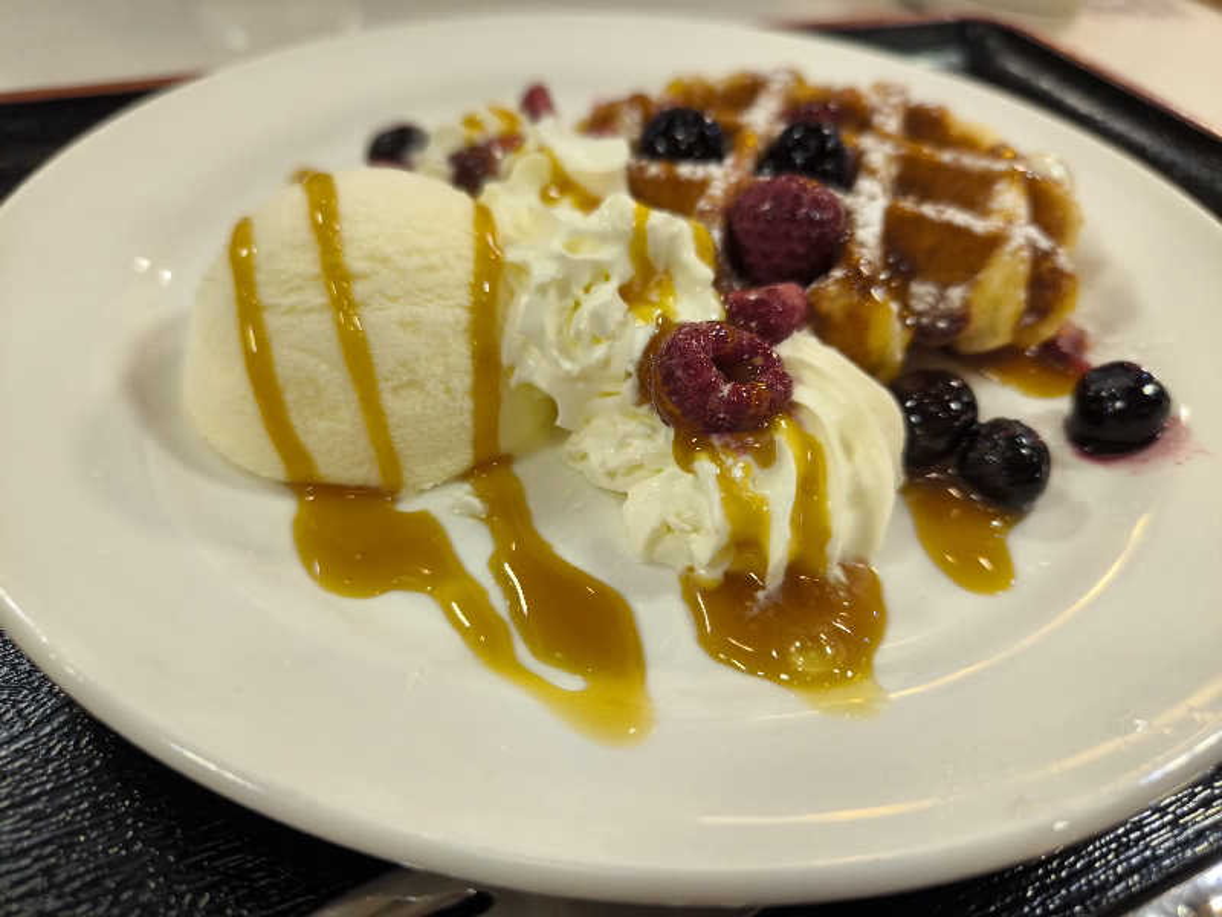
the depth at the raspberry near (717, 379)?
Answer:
17.5 centimetres
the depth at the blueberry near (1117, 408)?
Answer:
19.4 centimetres
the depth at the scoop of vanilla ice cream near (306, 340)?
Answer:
18.3 centimetres
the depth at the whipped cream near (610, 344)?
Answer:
18.7 centimetres
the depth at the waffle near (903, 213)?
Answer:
21.2 centimetres
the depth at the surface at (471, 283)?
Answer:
18.8 centimetres
